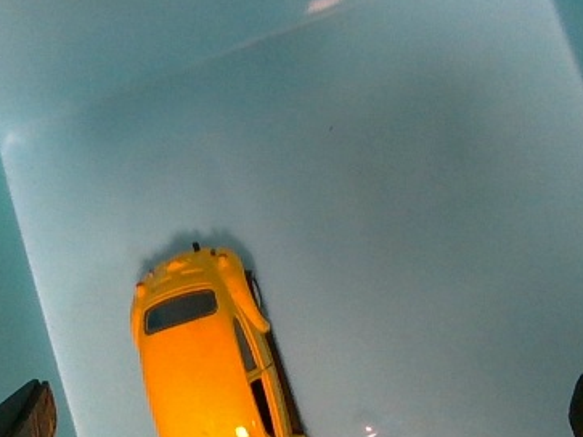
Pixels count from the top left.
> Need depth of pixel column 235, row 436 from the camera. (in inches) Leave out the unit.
7.7
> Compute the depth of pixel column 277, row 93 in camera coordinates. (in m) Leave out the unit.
0.239
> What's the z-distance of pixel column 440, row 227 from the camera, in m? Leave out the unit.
0.228
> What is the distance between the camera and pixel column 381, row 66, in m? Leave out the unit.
0.236
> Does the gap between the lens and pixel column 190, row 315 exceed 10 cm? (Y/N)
Y.
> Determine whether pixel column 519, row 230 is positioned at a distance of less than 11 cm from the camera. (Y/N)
N.
